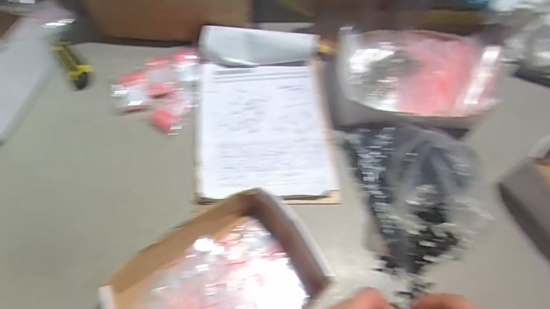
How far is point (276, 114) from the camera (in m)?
0.568
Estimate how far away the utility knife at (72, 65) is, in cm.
67.8
